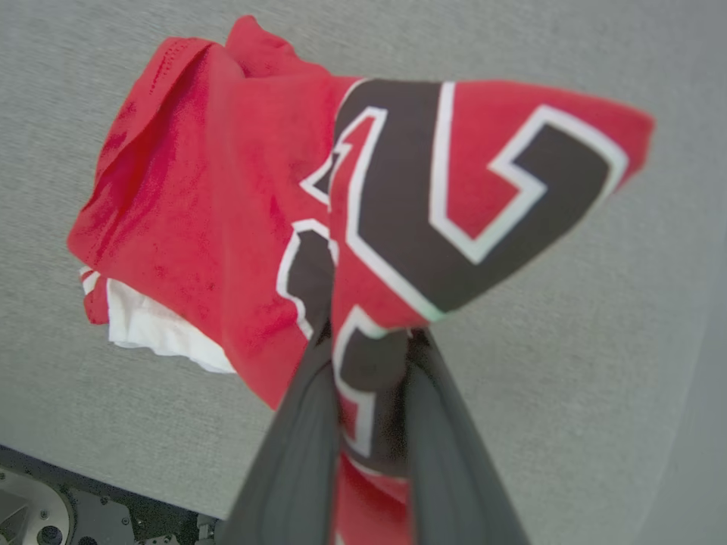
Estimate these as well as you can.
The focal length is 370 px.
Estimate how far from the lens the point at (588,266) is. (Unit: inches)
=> Close to 9.2 in.
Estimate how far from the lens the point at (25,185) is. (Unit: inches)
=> Close to 7.6 in.
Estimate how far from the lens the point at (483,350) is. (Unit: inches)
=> Close to 8.9 in.
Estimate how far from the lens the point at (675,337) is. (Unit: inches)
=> Close to 9.3 in.
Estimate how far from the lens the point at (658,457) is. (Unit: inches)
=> Close to 9.1 in.
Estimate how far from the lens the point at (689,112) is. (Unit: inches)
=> Close to 9.5 in.
